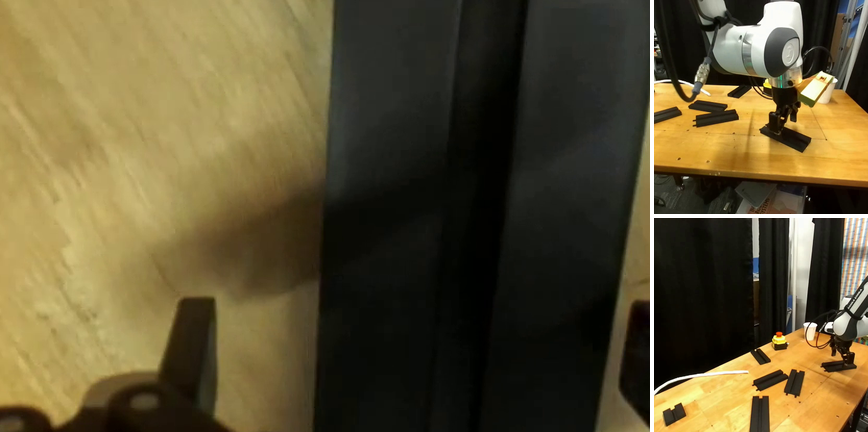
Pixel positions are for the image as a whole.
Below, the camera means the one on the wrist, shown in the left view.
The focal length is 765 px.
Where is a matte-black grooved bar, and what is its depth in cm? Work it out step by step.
Position in the image: (390, 154)
Edge pixels: (322, 226), (625, 242)
Span in the image = √((625 − 322)² + (242 − 226)²) = 303 px
Real span ≈ 6.1 cm
Depth = focal length × real span ÷ span in the image = 765 × 6.1 ÷ 303 = 15.4 cm
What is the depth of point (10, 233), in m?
0.192
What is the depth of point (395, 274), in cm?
15.6
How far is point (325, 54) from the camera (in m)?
0.168
